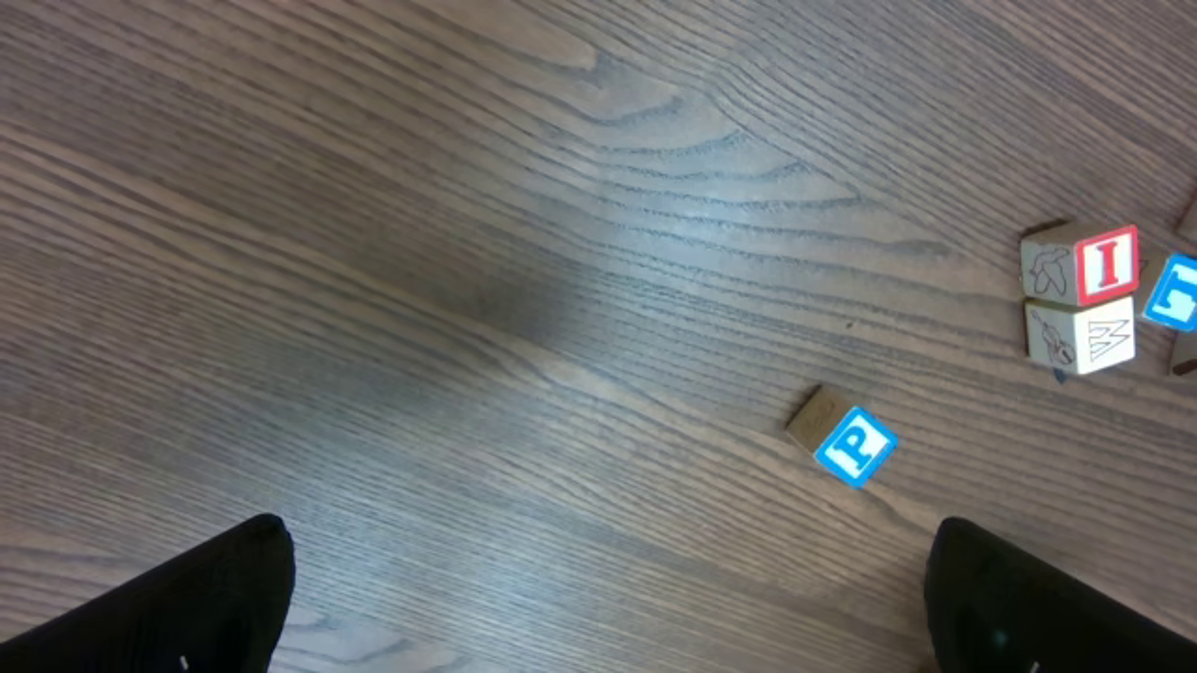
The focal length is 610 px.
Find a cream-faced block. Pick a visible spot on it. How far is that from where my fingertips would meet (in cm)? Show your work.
Where the fingertips would meet: pixel (595, 553), depth ≈ 9.5 cm
Cream-faced block: pixel (1078, 337), depth ≈ 27.3 cm
Forward = object depth - fingertip depth = 27.3 - 9.5 = 17.8 cm
Right of the fingertips ≈ 21.8 cm
Down from the fingertips ≈ -3.4 cm
Straight-line distance = √(forward² + right² + down²) = √(17.8² + 21.8² + (-3.4)²) = 28.3 cm
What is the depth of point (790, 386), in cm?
29.3
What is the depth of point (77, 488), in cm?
25.7
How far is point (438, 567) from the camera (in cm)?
29.0
